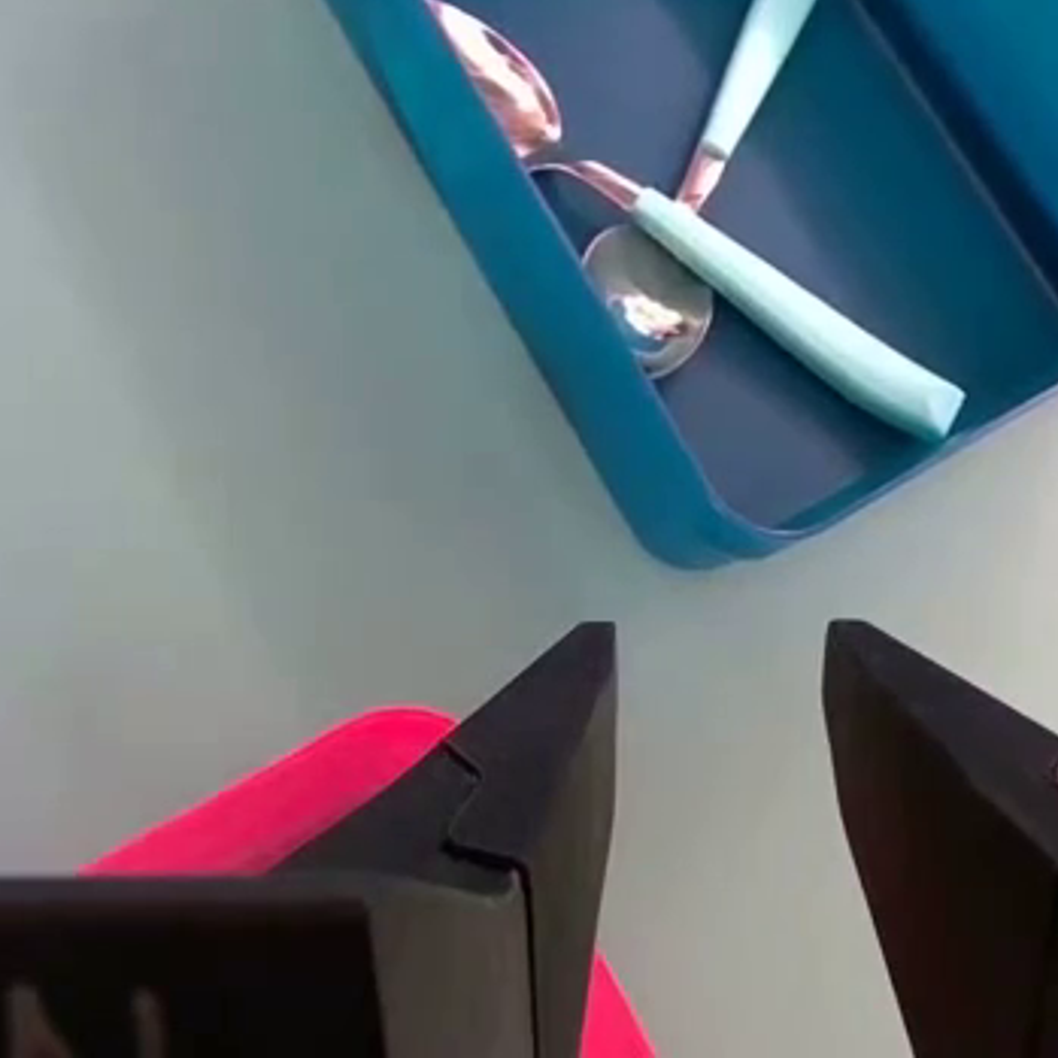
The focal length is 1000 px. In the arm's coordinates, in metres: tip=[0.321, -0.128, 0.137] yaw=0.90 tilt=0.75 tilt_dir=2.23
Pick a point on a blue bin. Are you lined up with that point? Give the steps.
Blue bin: pixel (980, 183)
Going straight down, the gripper lands at: (563, 804)
Offset right in the picture ≈ 0.132 m
Offset up in the picture ≈ 0.203 m
Picture right, in the arm's axes = (cos(yaw), sin(yaw)) = (cos(0.90), sin(0.90)) = (0.622, 0.783)
Picture up, in the arm's axes = (-sin(yaw), cos(yaw)) = (-0.783, 0.622)
Move = offset right × picture right + offset up × picture up = 0.132 × (0.622, 0.783) + 0.203 × (-0.783, 0.622) = (-0.077, 0.230) m
Target = tip + move = (0.321, -0.128) + (-0.077, 0.230) = (0.244, 0.102) m
Distance to move = √((-0.077)² + 0.230²) = 0.243 m
Lined up (within 0.02 m)? 0.243 ≥ 0.02, so no
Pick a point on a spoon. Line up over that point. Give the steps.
Spoon: pixel (859, 365)
Going straight down, the gripper lands at: (563, 804)
Offset right in the picture ≈ 0.078 m
Offset up in the picture ≈ 0.121 m
Picture right, in the arm's axes = (cos(yaw), sin(yaw)) = (cos(0.90), sin(0.90)) = (0.622, 0.783)
Picture up, in the arm's axes = (-sin(yaw), cos(yaw)) = (-0.783, 0.622)
Move = offset right × picture right + offset up × picture up = 0.078 × (0.622, 0.783) + 0.121 × (-0.783, 0.622) = (-0.046, 0.136) m
Target = tip + move = (0.321, -0.128) + (-0.046, 0.136) = (0.275, 0.008) m
Distance to move = √((-0.046)² + 0.136²) = 0.144 m
Lined up before the move (within 0.02 m)? 0.144 ≥ 0.02, so no
